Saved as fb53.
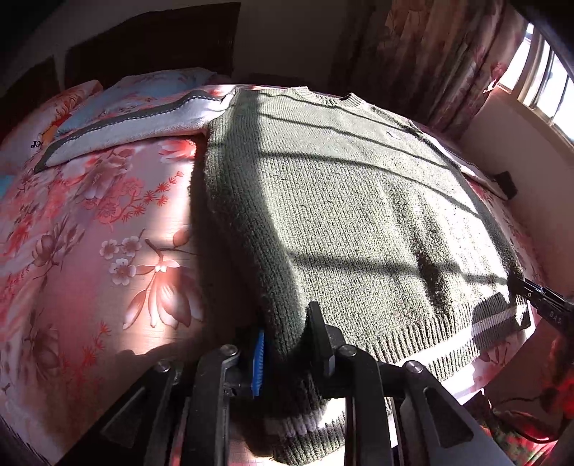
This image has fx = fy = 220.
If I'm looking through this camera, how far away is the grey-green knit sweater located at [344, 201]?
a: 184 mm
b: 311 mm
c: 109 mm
a
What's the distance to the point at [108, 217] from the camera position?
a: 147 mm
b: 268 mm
a
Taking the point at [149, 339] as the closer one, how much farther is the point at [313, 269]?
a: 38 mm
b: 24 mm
a
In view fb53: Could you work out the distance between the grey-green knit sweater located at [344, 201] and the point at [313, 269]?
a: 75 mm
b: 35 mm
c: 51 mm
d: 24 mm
a
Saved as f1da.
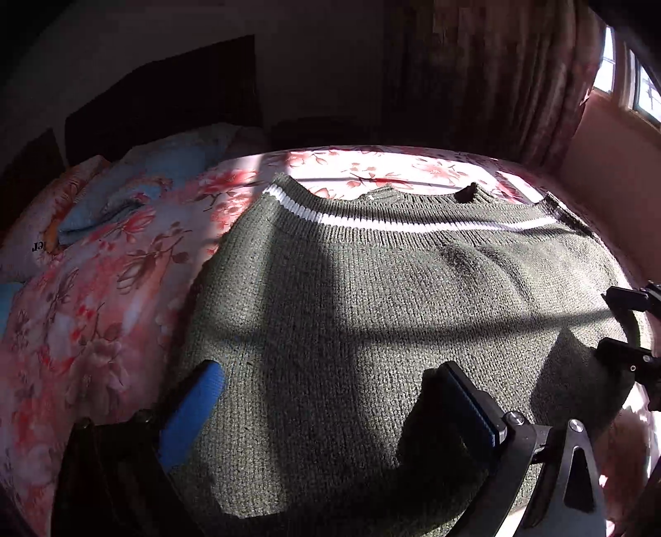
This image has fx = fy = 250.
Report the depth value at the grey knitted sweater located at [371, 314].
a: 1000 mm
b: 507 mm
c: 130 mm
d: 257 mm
c
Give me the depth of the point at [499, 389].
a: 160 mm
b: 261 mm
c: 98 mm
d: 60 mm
c
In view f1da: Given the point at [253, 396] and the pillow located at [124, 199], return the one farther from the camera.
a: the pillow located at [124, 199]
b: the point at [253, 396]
a
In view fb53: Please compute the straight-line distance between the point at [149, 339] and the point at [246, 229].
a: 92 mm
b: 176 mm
a
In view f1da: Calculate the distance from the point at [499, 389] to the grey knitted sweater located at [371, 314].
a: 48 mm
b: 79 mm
b
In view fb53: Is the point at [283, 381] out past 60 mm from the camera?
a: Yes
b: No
a
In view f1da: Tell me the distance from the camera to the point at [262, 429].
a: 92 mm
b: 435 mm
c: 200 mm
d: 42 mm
a
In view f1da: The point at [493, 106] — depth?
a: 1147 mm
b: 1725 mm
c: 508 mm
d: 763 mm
c
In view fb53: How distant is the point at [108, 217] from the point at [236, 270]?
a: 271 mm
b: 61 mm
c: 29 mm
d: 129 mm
d
